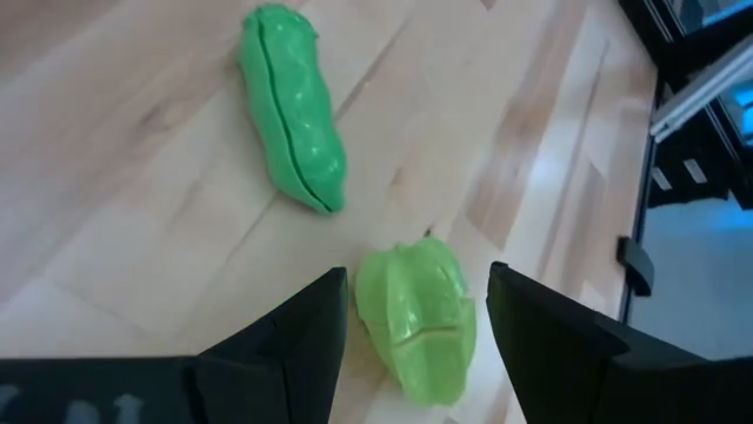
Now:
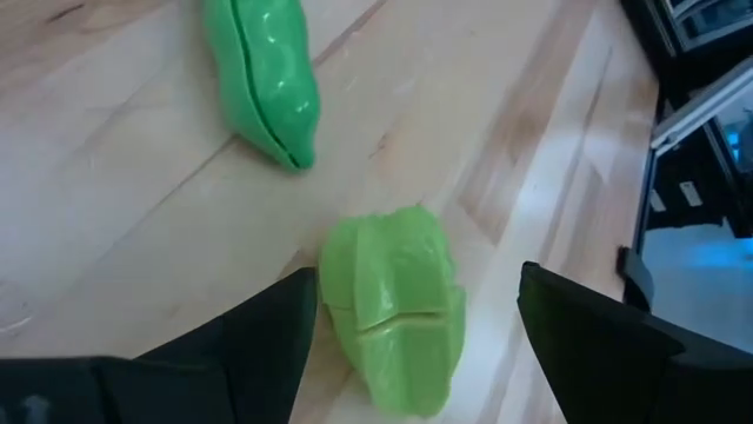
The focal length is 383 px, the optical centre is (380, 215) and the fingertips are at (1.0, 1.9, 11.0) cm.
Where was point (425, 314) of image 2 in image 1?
[442, 328]
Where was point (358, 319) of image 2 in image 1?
[391, 336]
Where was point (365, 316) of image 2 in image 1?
[396, 333]
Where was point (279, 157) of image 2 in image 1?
[316, 207]
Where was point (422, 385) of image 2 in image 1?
[443, 381]
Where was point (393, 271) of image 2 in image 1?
[416, 294]
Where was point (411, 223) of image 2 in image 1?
[427, 255]
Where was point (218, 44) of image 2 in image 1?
[261, 122]
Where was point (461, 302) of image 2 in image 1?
[471, 313]
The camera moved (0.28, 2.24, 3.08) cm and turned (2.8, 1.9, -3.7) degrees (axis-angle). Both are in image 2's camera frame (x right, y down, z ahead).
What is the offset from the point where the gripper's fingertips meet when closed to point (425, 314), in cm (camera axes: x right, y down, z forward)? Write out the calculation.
In image 1: (442, 328)
Lens distortion: small
Without the rotation = (442, 328) rotated by (-2.8, -1.9, 3.7) degrees = (422, 352)
Shift in y = 352 - 314 = 38 px
Pixels from centre = 352 - 215 = 137 px
Depth = (focal length * move down - pixels from centre * move ahead) / shift = (383 * 2.24 - 137 * 3.08) / 38 = (857.92 - 421.96) / 38 = 435.96 / 38 = 11.5 cm
Right of the camera = (x - centre x) * depth / focal length = (425 - 380) * 11.5 / 383 = 1.4 cm
Down from the camera = (y - centre y) * depth / focal length = (314 - 215) * 11.5 / 383 = 3.0 cm
Offset = (right, down, depth) - fingertips = (1.4, 3.0, 11.5) - (1.0, 1.9, 11.0) = (0.4, 1.1, 0.5) cm
Between the fingers? maybe
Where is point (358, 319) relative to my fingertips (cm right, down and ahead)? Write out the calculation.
In image 1: (391, 336)
Lens distortion: small
Without the rotation = (391, 336) rotated by (-2.8, -1.9, 3.7) degrees = (370, 357)
Shift in y = 357 - 319 = 38 px
Pixels from centre = 357 - 215 = 142 px
Depth = (focal length * move down - pixels from centre * move ahead) / shift = (383 * 2.24 - 142 * 3.08) / 38 = (857.92 - 437.36) / 38 = 420.56 / 38 = 11.1 cm
Right of the camera = (x - centre x) * depth / focal length = (358 - 380) * 11.1 / 383 = -0.6 cm
Down from the camera = (y - centre y) * depth / focal length = (319 - 215) * 11.1 / 383 = 3.0 cm
Offset = (right, down, depth) - fingertips = (-0.6, 3.0, 11.1) - (1.0, 1.9, 11.0) = (-1.6, 1.1, 0.1) cm
Between the fingers? maybe
